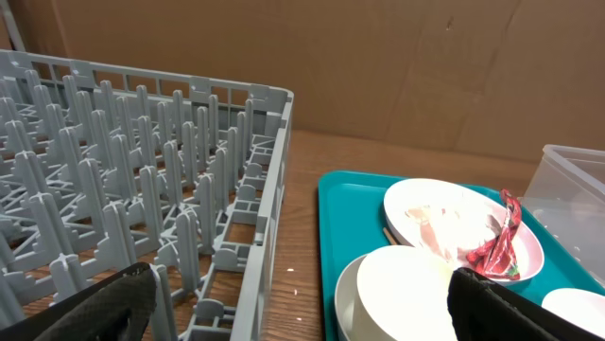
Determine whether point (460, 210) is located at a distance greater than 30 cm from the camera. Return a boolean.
True
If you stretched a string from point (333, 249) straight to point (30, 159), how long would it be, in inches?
11.5 in.
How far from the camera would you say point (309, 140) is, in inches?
23.0 in.
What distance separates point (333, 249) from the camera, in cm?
34.1 cm.
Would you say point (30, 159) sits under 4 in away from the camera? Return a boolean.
False
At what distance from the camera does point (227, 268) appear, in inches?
11.1 in.
